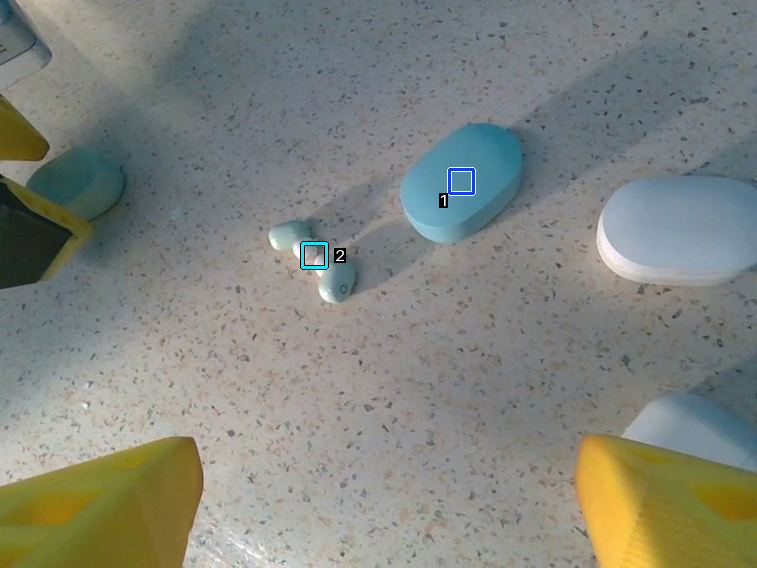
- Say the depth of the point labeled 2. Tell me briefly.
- About 239 millimetres.
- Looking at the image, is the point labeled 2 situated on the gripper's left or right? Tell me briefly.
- left
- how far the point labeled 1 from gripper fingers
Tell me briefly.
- About 143 millimetres from the point labeled 1.
